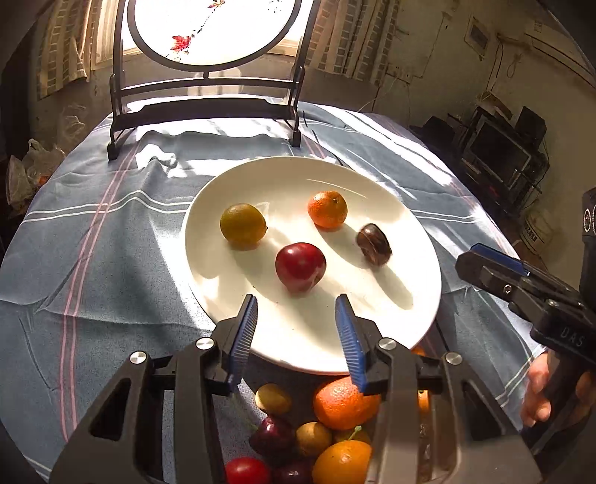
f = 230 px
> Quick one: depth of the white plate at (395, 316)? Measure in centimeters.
Roughly 19.0 centimeters
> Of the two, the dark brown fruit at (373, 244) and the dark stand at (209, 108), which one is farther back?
The dark stand
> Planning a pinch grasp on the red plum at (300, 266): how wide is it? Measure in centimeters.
Roughly 3.8 centimeters
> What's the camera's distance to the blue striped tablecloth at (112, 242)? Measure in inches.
Roughly 7.0 inches
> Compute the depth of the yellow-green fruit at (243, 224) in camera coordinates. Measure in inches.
Roughly 7.5 inches
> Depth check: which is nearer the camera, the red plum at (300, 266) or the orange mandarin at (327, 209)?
The red plum
